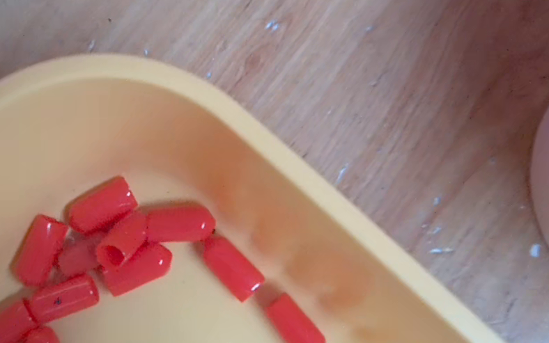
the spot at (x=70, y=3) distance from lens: 18 cm
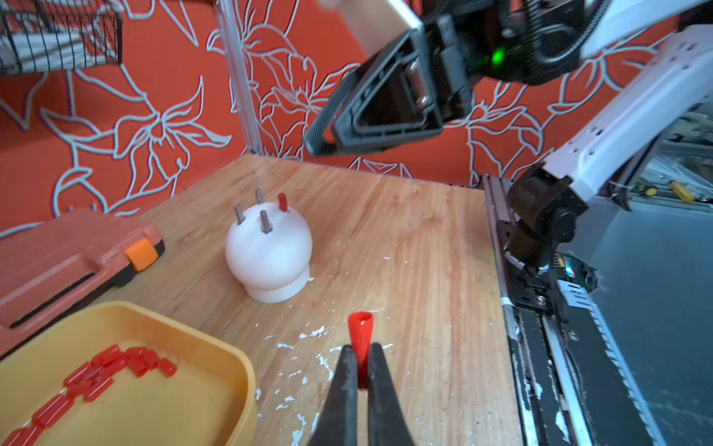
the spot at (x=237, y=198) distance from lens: 60 cm
